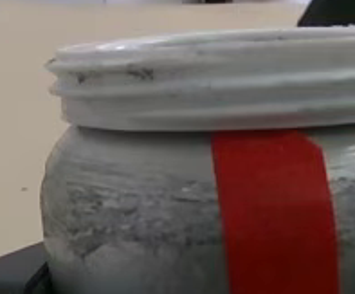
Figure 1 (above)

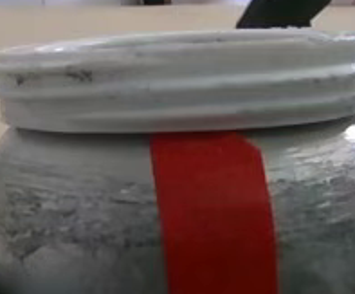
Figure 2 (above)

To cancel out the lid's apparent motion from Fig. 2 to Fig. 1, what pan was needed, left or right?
right

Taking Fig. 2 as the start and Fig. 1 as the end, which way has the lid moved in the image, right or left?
right

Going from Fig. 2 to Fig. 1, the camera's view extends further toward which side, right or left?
left

